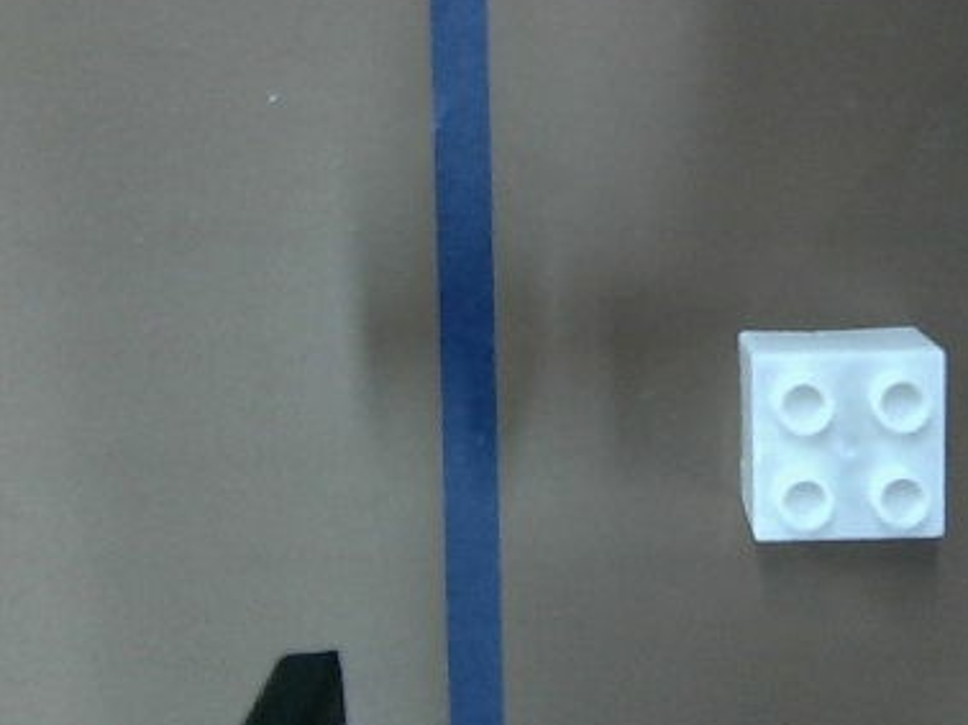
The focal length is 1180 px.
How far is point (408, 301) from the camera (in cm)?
20.7
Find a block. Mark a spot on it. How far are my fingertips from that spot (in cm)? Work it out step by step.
Where the fingertips would meet: at (712, 660), depth ≈ 16.0 cm
Block: at (838, 408), depth ≈ 19.2 cm
Forward = object depth - fingertip depth = 19.2 - 16.0 = 3.2 cm
Right of the fingertips ≈ 2.3 cm
Down from the fingertips ≈ -2.9 cm
Straight-line distance = sqrt(forward^2 + right^2 + down^2) = sqrt(3.2^2 + 2.3^2 + (-2.9)^2) = 4.9 cm
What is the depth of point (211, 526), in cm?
21.2
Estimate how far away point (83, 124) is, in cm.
20.3
